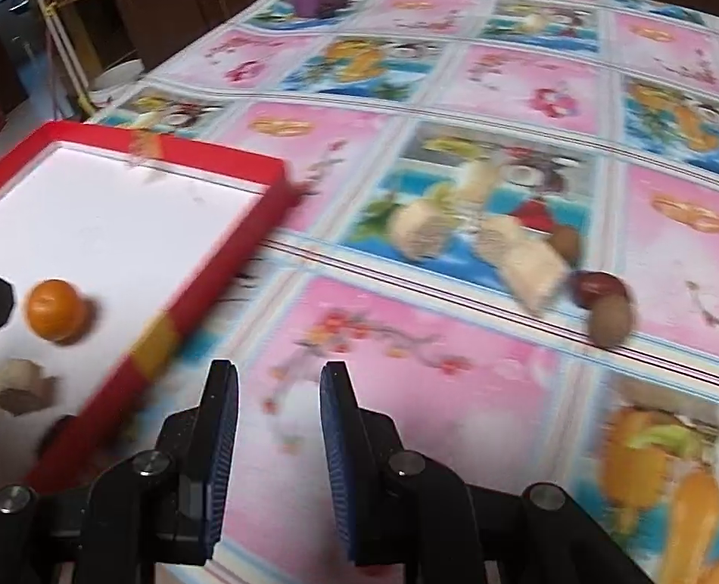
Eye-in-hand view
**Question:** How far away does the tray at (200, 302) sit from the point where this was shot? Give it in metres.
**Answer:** 0.209 metres.

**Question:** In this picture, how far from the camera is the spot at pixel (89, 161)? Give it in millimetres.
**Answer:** 317 millimetres.

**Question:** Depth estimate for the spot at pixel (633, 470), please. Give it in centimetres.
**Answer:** 14.8 centimetres.

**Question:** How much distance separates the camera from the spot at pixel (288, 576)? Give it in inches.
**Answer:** 5.5 inches.

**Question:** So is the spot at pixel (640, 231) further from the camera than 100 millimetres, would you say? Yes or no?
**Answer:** Yes.

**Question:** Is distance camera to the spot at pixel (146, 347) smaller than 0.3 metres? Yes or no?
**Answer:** Yes.

